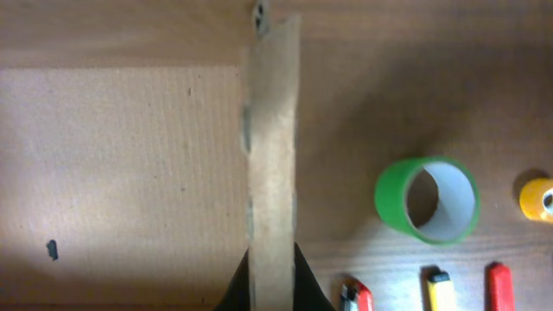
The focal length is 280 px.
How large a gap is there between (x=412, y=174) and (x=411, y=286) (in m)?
0.142

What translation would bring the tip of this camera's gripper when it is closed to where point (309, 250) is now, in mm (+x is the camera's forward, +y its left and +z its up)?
(214, -36, -71)

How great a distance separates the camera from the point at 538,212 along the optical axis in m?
0.334

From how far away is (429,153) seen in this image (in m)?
0.334

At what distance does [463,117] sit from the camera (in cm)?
34.4

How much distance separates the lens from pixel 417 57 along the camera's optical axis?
1.119 feet

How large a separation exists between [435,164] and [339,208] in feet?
0.367

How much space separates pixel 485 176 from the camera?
1.124 feet

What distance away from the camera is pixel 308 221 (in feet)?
1.022

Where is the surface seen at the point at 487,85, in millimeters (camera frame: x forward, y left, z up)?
(351, -266, 89)

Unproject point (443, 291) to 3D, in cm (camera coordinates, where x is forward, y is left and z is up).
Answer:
(31.2, -18.7, -15.2)

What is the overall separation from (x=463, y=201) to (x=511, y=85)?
183 mm

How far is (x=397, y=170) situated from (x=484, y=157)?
0.138 meters

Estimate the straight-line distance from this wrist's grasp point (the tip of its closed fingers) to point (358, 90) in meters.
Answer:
0.276

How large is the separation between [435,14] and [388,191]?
236 millimetres

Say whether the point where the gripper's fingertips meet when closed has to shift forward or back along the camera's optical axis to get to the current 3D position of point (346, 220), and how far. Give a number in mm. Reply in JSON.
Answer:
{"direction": "forward", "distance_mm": 221}

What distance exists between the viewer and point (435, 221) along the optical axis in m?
0.320

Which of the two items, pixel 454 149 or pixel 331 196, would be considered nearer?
pixel 331 196

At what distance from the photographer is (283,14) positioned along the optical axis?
0.324 metres

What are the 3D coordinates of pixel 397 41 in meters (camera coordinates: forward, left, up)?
(0.339, -0.145, 0.139)

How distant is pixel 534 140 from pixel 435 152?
0.141 meters

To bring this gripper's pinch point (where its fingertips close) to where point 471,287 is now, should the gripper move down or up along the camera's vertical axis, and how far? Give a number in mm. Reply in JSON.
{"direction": "down", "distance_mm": 123}

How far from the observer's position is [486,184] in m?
0.342

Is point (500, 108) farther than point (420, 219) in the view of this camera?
Yes

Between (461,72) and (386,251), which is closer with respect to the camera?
(386,251)
